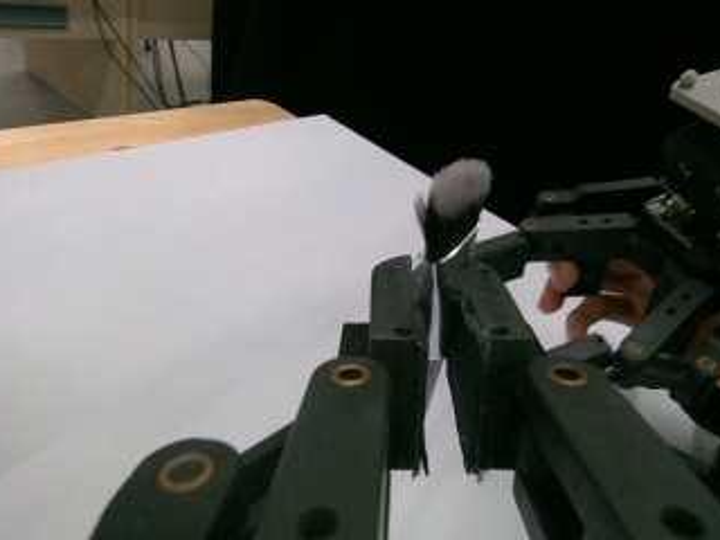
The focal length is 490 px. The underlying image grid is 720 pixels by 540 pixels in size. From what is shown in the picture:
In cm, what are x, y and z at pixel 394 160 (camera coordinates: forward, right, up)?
(58.0, 4.2, 13.0)

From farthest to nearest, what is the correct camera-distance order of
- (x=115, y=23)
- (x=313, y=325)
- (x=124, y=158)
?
(x=115, y=23) → (x=124, y=158) → (x=313, y=325)

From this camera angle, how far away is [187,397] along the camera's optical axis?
26.0cm

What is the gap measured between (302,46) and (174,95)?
666 mm

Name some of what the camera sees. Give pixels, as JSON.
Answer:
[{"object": "brush", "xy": [453, 208]}]

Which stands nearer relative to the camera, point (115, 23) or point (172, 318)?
point (172, 318)

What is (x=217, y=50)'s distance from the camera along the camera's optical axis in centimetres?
141.4

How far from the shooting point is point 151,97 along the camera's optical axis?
169.3 cm

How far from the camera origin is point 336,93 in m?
1.356

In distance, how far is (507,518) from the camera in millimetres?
254

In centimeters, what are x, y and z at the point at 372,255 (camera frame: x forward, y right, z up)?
(41.0, 1.1, 1.2)

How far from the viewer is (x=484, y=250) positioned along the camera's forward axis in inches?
8.40

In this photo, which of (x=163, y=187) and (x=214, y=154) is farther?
(x=214, y=154)

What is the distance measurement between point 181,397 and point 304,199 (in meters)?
0.237

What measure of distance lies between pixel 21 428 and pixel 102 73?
1639 mm

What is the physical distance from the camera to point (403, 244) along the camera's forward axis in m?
0.439

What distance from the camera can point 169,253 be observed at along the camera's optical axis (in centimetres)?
34.4

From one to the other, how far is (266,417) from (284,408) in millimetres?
12
